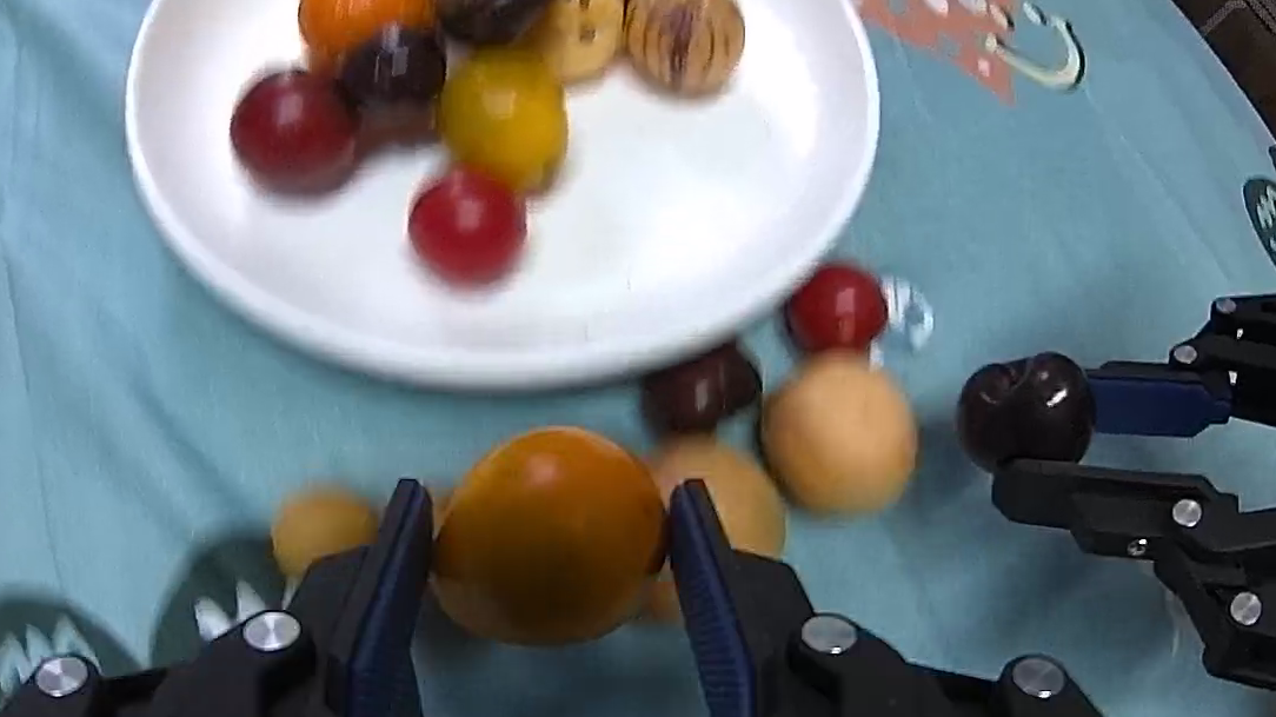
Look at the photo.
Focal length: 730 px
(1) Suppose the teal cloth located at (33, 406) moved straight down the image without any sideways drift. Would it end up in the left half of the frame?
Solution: yes
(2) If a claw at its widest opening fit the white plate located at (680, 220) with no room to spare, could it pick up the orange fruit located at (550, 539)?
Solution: yes
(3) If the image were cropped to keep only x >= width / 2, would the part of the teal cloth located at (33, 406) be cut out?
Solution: yes
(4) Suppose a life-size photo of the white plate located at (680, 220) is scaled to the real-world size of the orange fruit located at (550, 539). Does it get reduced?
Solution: yes
